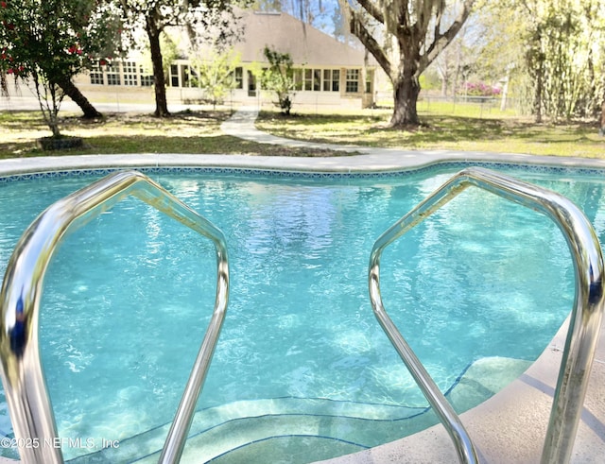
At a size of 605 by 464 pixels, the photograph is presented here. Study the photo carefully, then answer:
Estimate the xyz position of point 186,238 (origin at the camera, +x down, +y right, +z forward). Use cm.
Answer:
(7, -122, 525)

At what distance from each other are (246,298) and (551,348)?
2.18 m

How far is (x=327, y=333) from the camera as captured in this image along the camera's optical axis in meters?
3.41

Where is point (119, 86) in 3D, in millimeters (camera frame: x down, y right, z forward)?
(-8085, -10158, 27562)

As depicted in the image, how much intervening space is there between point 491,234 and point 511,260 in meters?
0.78

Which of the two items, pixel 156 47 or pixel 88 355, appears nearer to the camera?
pixel 88 355

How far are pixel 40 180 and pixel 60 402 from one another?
568cm

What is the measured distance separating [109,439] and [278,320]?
1.47m

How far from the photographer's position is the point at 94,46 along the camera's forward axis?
9211 mm

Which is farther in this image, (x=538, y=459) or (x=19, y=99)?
(x=19, y=99)

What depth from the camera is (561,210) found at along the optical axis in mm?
1048

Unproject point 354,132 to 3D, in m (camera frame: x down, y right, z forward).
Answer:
(-2.80, 1.48, 13.98)

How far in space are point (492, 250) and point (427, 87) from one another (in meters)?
38.6

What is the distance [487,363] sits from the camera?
3049 millimetres

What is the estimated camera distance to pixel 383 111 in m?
24.7

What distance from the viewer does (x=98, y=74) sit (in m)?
27.4

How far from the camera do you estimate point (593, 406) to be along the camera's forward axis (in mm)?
1936

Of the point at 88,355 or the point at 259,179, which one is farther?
the point at 259,179

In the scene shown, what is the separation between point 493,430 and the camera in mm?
1815

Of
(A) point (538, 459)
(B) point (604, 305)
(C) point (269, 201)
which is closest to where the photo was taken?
(B) point (604, 305)

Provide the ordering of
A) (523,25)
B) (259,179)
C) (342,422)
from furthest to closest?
(523,25) > (259,179) > (342,422)

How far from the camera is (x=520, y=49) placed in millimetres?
18891

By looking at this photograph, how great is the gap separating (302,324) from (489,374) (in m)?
1.28
